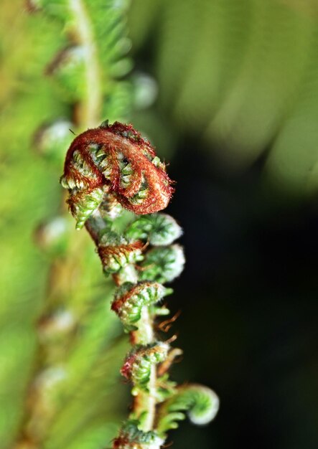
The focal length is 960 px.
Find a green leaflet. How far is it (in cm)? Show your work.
Pixel: (190, 404)
Edge pixels: (159, 419), (216, 395)
Size in pixels = √((216 - 159)² + (419 - 395)²) = 62 px
True size ≈ 1.9 cm
Depth = focal length · true size / size in pixels = 960 · 1.9 / 62 = 29.4 cm
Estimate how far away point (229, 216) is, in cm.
37.2
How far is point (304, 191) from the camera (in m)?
0.37
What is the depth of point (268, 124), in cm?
37.0
